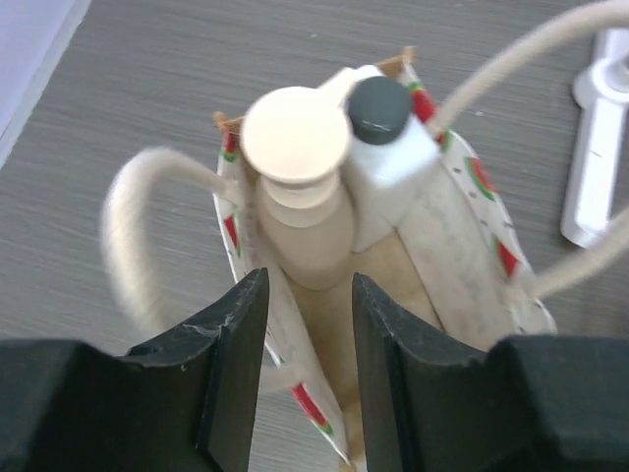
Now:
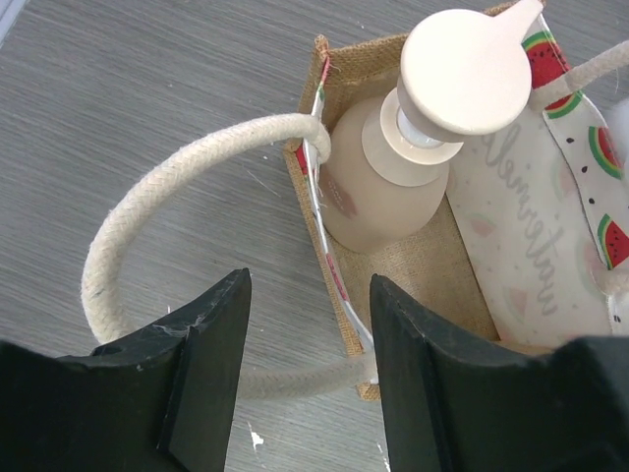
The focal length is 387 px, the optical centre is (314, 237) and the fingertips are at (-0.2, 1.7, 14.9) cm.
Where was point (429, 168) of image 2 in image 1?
[316, 209]
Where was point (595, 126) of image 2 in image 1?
[467, 156]
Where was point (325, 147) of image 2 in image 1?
[237, 199]
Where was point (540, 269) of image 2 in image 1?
[469, 290]
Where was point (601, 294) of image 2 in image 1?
[507, 308]
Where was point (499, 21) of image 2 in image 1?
[322, 91]
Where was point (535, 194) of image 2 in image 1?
[450, 220]
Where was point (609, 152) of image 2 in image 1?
[483, 178]
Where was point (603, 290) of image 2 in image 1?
[508, 304]
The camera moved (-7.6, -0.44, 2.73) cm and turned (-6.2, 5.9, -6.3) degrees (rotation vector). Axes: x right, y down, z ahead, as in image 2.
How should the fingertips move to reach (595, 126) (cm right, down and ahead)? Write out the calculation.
Match in image 1: (467, 156)
Lens distortion: small
Corrected for the turn = (467, 156) rotated by (6.2, -5.9, 6.3) degrees = (436, 130)
Shift in x = 436 − 595 = -159 px
Pixels from centre = 436 − 314 = 122 px
Depth = (focal length × move right − pixels from centre × move ahead) / shift = (387 × (-7.6) − 122 × 2.73) / (-159) = (-2941.2 − 333.06) / (-159) = -3274.26 / (-159) = 20.6 cm
Right of the camera ≈ 15.2 cm
Down from the camera ≈ -6.0 cm
Offset = (right, down, depth) − fingertips = (15.2, -6.0, 20.6) − (-0.2, 1.7, 14.9) = (15.4, -7.7, 5.7) cm
Between the fingers? no
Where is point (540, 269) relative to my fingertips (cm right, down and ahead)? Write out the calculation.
Match in image 1: (469, 290)
Lens distortion: small
Corrected for the turn = (469, 290) rotated by (6.2, -5.9, 6.3) degrees = (419, 261)
Shift in x = 419 − 540 = -121 px
Pixels from centre = 419 − 314 = 105 px
Depth = (focal length × move right − pixels from centre × move ahead) / shift = (387 × (-7.6) − 105 × 2.73) / (-121) = (-2941.2 − 286.65) / (-121) = -3227.85 / (-121) = 26.7 cm
Right of the camera = (x − centre x) × depth / focal length = (540 − 314) × 26.7 / 387 = 15.6 cm
Down from the camera = (y − centre y) × depth / focal length = (269 − 237) × 26.7 / 387 = 2.2 cm
Offset = (right, down, depth) − fingertips = (15.6, 2.2, 26.7) − (-0.2, 1.7, 14.9) = (15.8, 0.5, 11.8) cm
Between the fingers? no
